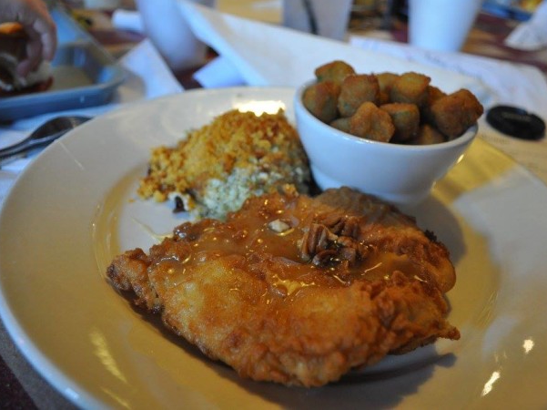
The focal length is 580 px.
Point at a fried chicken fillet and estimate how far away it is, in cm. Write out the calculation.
Pixel: (296, 286)
Opposite edges: (110, 281), (451, 286)
Span in pixels = sqrt((451 - 110)^2 + (286 - 281)^2) = 341 px
Real span ≈ 15.1 cm
Distance from the camera = focal length * real span / span in pixels = 580 * 15.1 / 341 = 25.7 cm
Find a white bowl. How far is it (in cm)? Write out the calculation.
Pixel: (374, 160)
Opposite edges: (303, 144), (445, 173)
Span in pixels = sqrt((445 - 303)^2 + (173 - 144)^2) = 145 px
Real span ≈ 7.7 cm
Distance from the camera = focal length * real span / span in pixels = 580 * 7.7 / 145 = 30.8 cm
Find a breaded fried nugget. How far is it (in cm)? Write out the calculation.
Pixel: (456, 112)
Opposite edges: (435, 125), (477, 99)
Span in pixels = sqrt((477 - 435)^2 + (125 - 99)^2) = 49 px
Real span ≈ 2.6 cm
Distance from the camera = focal length * real span / span in pixels = 580 * 2.6 / 49 = 30.8 cm
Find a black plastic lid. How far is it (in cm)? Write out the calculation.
Pixel: (516, 122)
Opposite edges: (487, 114), (544, 131)
Span in pixels = sqrt((544 - 487)^2 + (131 - 114)^2) = 59 px
Real span ≈ 4.9 cm
Distance from the camera = focal length * real span / span in pixels = 580 * 4.9 / 59 = 48.2 cm
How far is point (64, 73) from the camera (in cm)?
49.2
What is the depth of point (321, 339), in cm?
22.6
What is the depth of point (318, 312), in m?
0.23
